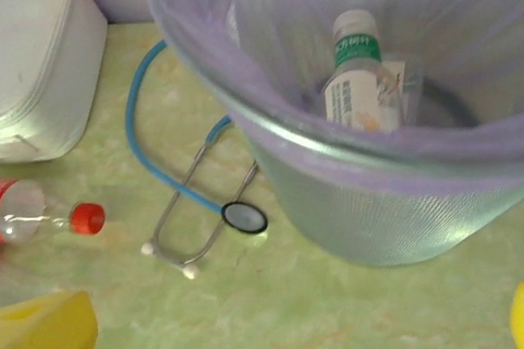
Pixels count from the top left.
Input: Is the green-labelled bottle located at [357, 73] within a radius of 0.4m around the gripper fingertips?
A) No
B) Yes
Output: B
